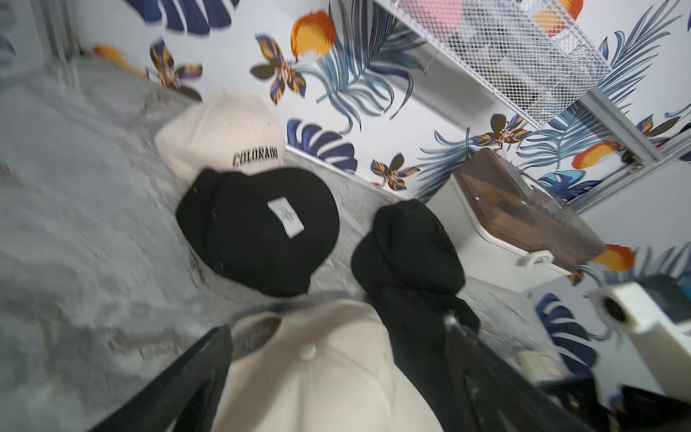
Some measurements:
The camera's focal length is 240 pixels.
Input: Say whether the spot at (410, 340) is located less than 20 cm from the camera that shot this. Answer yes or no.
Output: no
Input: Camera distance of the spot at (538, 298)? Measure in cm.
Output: About 72 cm.
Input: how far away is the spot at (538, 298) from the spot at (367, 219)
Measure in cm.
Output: Best guess: 61 cm.
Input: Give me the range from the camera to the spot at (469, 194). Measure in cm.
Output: The depth is 52 cm.
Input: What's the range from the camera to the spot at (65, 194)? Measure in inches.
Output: It's 11 in away.
